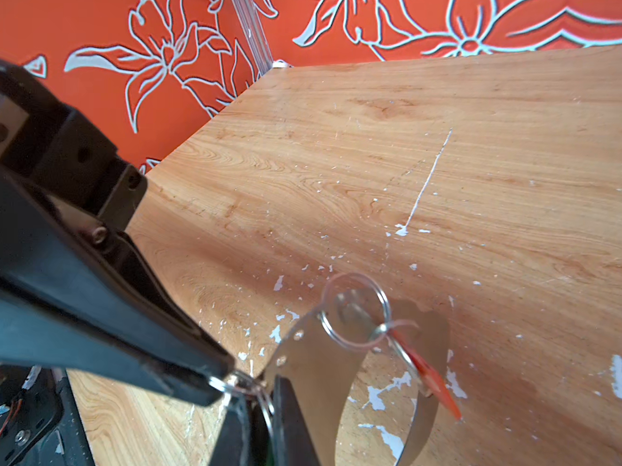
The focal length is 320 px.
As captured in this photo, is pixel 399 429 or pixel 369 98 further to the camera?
pixel 369 98

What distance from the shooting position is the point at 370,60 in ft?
2.28

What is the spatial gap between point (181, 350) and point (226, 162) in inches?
21.10

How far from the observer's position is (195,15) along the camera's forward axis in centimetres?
70.3

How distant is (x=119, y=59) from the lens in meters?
0.60

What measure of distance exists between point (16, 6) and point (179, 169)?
376 millimetres

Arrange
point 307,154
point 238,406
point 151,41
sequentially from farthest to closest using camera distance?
point 151,41, point 307,154, point 238,406

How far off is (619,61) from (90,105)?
83.9cm

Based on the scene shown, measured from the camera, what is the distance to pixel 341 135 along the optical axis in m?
0.51

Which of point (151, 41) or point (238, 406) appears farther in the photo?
point (151, 41)

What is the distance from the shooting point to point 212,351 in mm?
83

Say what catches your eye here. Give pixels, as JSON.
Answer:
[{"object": "key ring", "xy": [264, 402]}]

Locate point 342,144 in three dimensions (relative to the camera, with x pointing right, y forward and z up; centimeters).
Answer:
(4.4, 49.6, 12.9)

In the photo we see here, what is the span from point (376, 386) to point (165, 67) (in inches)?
29.24

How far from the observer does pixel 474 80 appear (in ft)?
1.63

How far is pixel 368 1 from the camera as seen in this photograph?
0.61 m

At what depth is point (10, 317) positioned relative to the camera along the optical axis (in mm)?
66

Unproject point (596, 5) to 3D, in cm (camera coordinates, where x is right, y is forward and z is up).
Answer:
(36.7, 46.1, 27.9)
